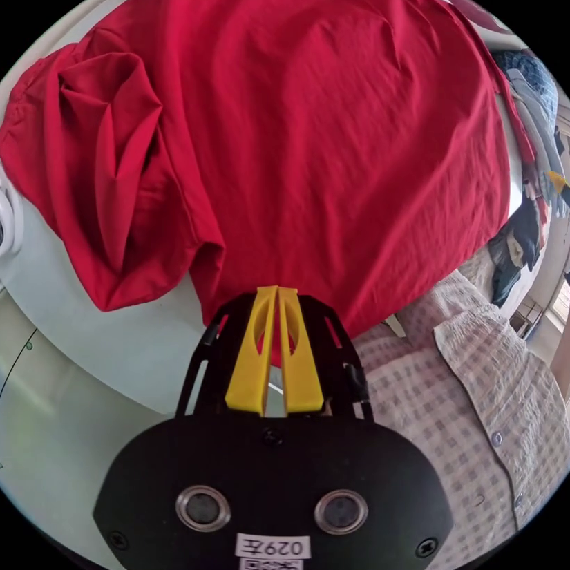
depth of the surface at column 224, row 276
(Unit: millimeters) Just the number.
167
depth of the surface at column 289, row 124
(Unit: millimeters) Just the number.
108
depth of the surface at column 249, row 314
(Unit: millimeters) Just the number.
97
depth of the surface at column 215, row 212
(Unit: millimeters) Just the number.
136
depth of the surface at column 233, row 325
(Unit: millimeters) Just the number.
90
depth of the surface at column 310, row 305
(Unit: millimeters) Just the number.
106
